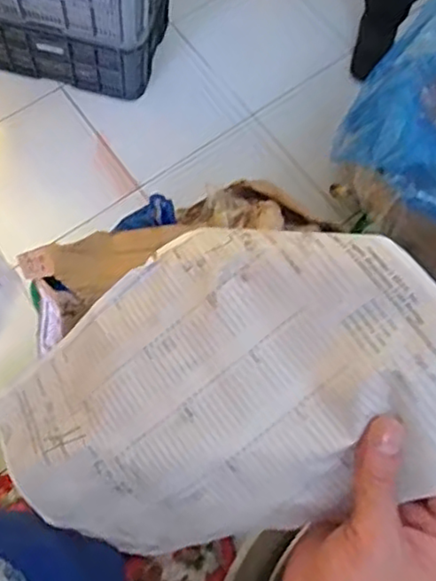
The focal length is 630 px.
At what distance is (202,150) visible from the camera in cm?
164.9

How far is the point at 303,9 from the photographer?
1746mm

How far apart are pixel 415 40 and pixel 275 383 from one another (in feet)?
4.008

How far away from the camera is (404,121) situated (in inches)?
48.81

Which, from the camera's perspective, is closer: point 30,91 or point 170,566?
point 170,566

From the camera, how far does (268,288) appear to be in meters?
0.392

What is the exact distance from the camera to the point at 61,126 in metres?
1.626

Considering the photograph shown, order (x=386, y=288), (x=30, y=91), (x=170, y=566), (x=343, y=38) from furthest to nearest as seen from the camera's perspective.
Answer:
(x=343, y=38)
(x=30, y=91)
(x=170, y=566)
(x=386, y=288)

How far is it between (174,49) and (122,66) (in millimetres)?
297

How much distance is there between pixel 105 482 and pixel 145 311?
106 millimetres

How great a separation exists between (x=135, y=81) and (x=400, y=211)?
74.4 centimetres

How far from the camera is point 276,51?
1.750 m

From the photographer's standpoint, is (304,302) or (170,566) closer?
(304,302)

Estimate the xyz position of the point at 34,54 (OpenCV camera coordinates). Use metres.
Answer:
(-0.448, -0.574, 1.429)

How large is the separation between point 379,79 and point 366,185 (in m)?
0.232

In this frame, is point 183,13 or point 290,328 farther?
point 183,13

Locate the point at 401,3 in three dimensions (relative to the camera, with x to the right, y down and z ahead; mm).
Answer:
(491, -764, 1626)

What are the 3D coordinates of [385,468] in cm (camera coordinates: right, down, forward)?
(8.9, 9.3, 37.0)

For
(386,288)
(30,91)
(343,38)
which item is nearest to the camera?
(386,288)

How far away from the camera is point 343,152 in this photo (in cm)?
128.6

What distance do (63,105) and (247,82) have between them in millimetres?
535

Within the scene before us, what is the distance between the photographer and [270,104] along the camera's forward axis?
168.4 centimetres

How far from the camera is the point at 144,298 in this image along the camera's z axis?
0.405 m
